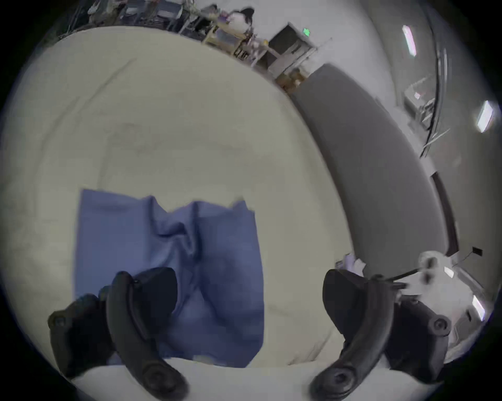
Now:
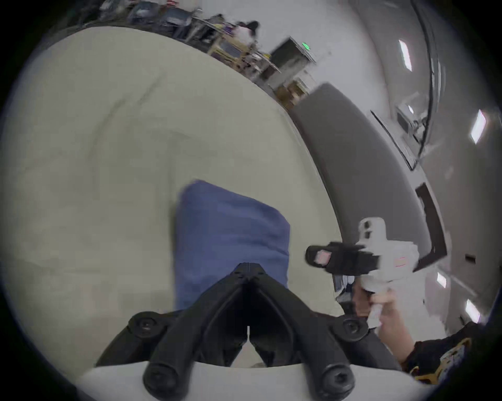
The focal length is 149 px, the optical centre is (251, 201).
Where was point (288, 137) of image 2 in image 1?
[286, 120]
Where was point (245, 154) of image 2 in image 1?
[220, 138]
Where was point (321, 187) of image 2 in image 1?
[325, 176]
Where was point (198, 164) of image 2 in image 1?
[145, 156]
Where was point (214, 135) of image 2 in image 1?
[176, 118]
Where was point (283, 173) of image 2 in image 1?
[275, 160]
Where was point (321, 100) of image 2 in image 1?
[323, 81]
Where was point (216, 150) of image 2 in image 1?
[175, 136]
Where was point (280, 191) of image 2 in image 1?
[268, 183]
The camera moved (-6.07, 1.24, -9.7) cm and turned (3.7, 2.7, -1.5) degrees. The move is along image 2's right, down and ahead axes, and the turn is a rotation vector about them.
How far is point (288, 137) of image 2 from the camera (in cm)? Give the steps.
In image 1: (286, 120)
Lens distortion: too large to triangulate
Depth by eye ≈ 76.0 cm
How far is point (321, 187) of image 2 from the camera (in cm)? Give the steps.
In image 1: (325, 176)
Lens distortion: too large to triangulate
Depth by eye ≈ 78.8 cm
